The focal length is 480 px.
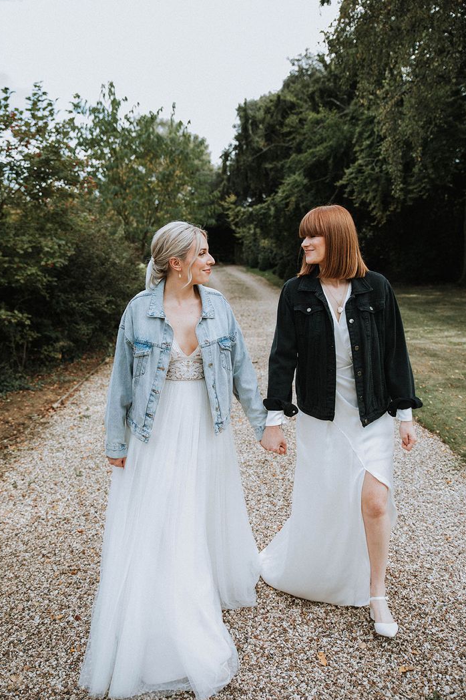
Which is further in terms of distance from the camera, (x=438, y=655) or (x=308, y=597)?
(x=308, y=597)

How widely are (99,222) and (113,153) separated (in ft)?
11.6

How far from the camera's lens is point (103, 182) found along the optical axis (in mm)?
12684

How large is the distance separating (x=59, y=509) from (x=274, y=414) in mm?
2446

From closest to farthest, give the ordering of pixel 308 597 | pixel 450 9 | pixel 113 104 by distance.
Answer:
pixel 308 597 → pixel 450 9 → pixel 113 104

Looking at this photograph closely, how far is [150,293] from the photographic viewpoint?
240cm

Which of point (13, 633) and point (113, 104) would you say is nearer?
point (13, 633)

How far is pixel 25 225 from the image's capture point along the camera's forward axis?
708 centimetres

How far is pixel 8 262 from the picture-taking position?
678cm

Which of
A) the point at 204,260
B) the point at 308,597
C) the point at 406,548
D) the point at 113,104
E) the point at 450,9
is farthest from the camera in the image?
the point at 113,104

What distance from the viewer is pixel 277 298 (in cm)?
1885

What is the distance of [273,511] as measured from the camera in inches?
153

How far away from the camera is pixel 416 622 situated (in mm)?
2630

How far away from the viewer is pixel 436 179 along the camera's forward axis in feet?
47.4

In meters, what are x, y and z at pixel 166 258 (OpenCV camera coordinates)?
(-0.32, -0.45, 2.34)

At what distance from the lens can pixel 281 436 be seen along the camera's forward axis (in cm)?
261

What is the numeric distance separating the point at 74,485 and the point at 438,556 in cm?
316

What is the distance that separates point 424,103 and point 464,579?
448 inches

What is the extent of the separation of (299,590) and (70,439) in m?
3.71

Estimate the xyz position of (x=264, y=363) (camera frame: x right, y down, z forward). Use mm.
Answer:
(588, 252, 8874)

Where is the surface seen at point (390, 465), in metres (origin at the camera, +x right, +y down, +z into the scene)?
(0.83, 0.61, 2.53)

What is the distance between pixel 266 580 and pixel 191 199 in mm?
13371

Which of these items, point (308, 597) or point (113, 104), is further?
point (113, 104)
